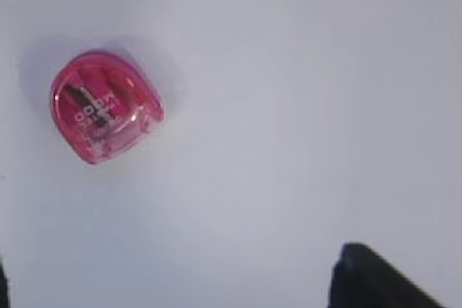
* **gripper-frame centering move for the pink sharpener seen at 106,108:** left 1.9 cm, down 2.4 cm
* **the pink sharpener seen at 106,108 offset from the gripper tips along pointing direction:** 13.1 cm
